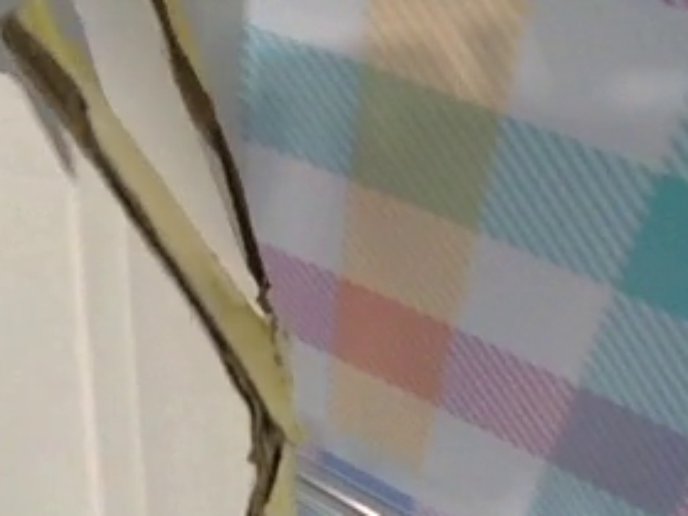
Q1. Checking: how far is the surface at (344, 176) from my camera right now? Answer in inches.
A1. Somewhere near 24.4 inches.

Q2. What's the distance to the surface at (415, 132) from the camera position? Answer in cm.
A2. 57.0 centimeters, roughly.

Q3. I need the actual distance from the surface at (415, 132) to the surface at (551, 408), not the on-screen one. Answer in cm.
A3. ~21.5 centimeters

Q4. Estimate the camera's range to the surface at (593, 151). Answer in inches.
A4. Roughly 20.4 inches.

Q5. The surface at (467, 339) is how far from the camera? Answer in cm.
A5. Close to 65.6 centimeters.

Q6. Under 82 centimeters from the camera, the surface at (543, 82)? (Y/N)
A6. Y

